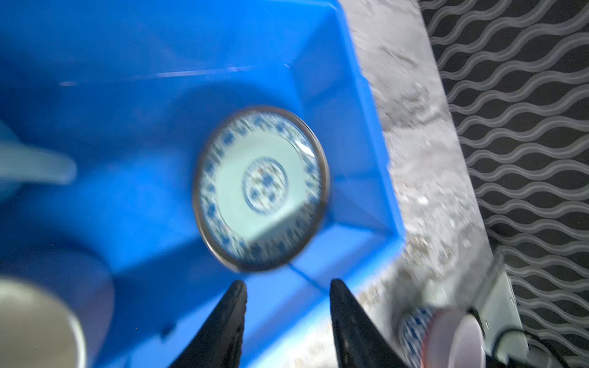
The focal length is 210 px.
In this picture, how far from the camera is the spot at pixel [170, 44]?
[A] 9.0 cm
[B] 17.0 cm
B

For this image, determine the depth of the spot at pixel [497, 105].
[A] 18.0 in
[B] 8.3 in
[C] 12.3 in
A

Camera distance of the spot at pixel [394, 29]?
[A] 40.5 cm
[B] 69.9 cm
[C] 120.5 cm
A

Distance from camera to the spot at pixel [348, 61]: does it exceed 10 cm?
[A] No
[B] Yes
B

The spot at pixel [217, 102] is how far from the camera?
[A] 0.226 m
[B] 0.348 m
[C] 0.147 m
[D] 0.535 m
A

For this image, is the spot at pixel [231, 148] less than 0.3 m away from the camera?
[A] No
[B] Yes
B

